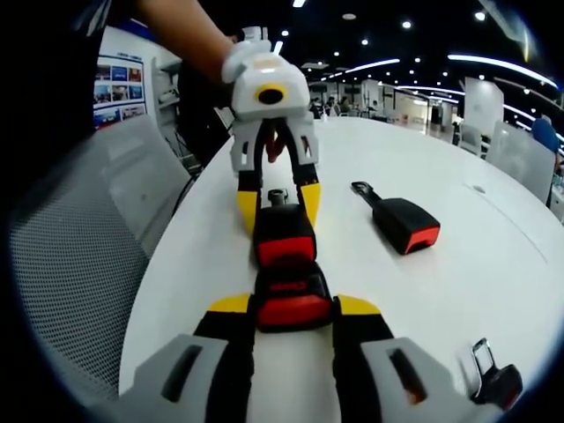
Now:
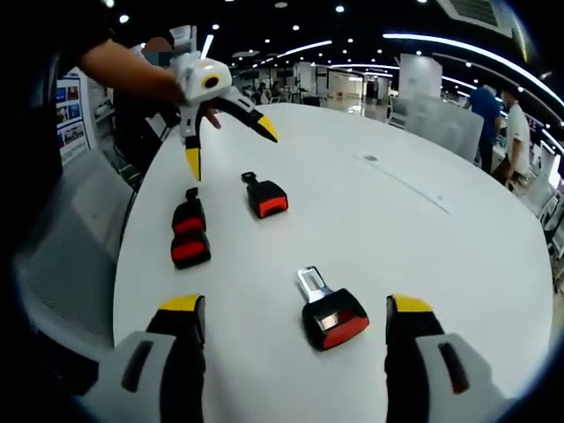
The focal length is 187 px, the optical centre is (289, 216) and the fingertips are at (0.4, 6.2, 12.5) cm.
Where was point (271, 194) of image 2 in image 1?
[422, 220]
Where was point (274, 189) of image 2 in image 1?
[420, 212]
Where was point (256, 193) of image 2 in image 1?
[396, 215]
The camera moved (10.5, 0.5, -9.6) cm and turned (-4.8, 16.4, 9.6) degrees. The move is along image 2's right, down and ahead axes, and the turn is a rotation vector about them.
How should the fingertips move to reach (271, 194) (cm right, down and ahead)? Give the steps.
Same point in image 1: (422, 220)
Lens distortion: too large to triangulate
Depth by eye: about 27.0 cm
Right of the camera: about -2.5 cm
Down from the camera: about -3.3 cm
From the fingertips = (right, down, depth) - fingertips = (-2.5, -3.3, 27.0) - (0.4, 6.2, 12.5) = (-2.9, -9.5, 14.5) cm
Between the fingers? no
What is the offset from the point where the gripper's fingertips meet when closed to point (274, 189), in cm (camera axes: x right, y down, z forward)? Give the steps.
Same point in image 1: (420, 212)
Lens distortion: too large to triangulate
Depth by eye: about 28.3 cm
Right of the camera = (x - centre x) * depth / focal length = (274 - 289) * 28.3 / 187 = -2.3 cm
Down from the camera = (y - centre y) * depth / focal length = (189 - 216) * 28.3 / 187 = -4.1 cm
From the fingertips = (right, down, depth) - fingertips = (-2.3, -4.1, 28.3) - (0.4, 6.2, 12.5) = (-2.7, -10.3, 15.8) cm
Between the fingers? no
